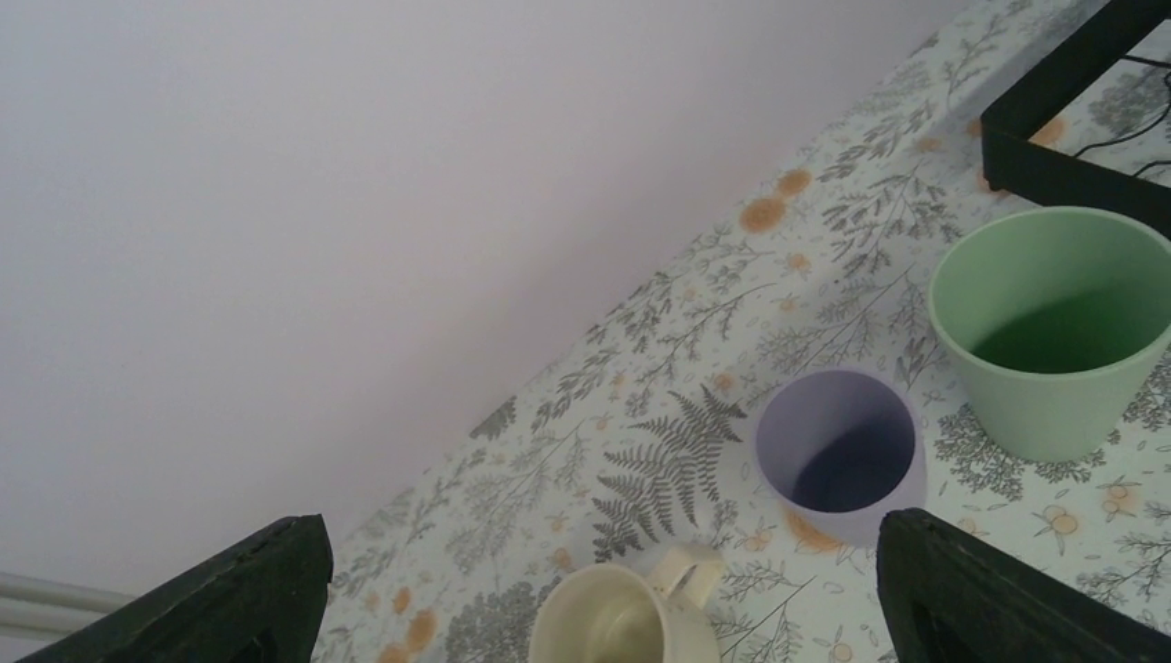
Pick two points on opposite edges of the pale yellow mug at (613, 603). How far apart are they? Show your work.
Actual span ≈ 9.6 cm
Edge pixels: (544, 603), (704, 603)
Span in pixels = 704 - 544 = 160 px
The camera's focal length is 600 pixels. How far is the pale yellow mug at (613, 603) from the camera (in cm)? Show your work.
Depth = focal length × actual span / span in pixels = 600 × 9.6 / 160 = 36.0 cm
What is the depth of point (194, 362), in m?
0.427
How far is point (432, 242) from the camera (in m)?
0.452
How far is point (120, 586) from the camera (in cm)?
51.5
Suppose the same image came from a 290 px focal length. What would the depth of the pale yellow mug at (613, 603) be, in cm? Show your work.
Depth = focal length × actual span / span in pixels = 290 × 9.6 / 160 = 17.4 cm
